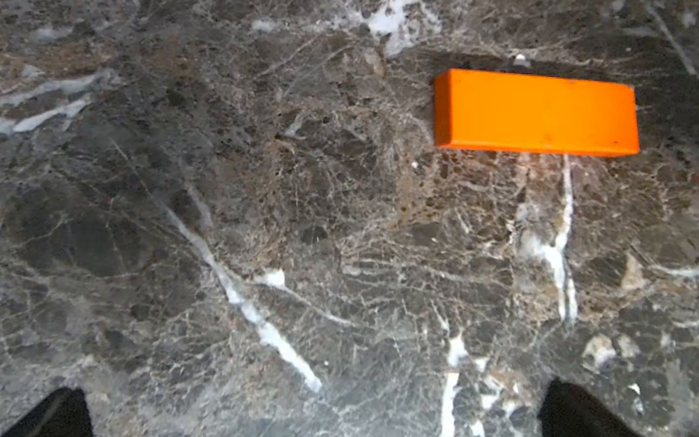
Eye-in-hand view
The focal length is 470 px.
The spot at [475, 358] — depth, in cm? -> ~20.6 cm.
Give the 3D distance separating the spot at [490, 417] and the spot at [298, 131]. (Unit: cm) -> ~13.1 cm.
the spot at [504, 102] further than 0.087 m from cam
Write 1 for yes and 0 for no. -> 1
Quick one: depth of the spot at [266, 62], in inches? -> ~7.1 in.
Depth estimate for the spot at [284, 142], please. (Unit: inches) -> ~7.2 in.
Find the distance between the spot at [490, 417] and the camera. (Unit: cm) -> ~20.7 cm.
